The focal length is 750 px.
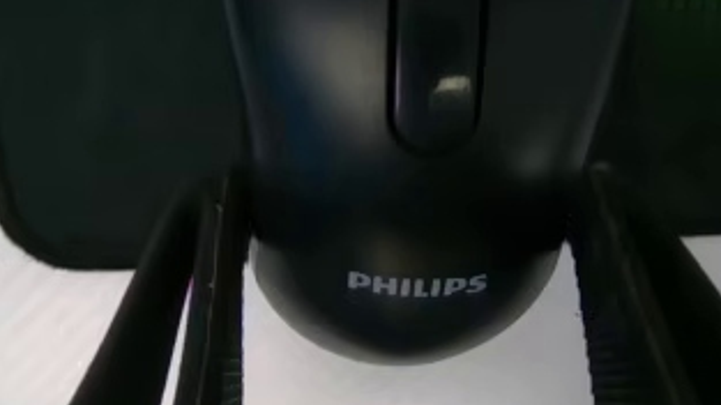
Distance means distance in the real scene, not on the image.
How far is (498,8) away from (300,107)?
0.029 metres

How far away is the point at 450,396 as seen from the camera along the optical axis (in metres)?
0.195

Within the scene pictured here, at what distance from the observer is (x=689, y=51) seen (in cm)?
16.1

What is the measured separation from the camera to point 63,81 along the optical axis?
0.490ft

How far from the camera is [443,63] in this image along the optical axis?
9.5 cm

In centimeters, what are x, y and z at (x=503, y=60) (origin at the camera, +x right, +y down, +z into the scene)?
(1.8, -1.8, 9.6)

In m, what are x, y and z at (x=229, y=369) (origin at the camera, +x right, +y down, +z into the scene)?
(-0.016, 0.020, 0.090)

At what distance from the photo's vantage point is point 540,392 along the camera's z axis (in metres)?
0.197

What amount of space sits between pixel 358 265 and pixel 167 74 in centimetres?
6.9

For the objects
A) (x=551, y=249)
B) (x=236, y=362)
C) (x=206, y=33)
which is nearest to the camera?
(x=236, y=362)

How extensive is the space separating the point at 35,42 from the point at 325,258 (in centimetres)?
8.0

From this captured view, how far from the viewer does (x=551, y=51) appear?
98mm

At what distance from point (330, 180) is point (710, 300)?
0.051 metres

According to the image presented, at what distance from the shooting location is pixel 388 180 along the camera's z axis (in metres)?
0.101

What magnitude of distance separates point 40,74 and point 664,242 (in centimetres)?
12.0

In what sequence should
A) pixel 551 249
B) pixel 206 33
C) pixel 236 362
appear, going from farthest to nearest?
pixel 206 33 > pixel 551 249 > pixel 236 362

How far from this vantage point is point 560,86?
100 mm

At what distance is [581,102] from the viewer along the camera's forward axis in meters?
0.103

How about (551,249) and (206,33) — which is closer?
(551,249)

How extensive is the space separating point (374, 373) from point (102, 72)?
9.8 centimetres

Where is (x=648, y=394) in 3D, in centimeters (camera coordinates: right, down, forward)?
(3.3, 2.2, 8.5)

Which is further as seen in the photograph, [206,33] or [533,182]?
[206,33]
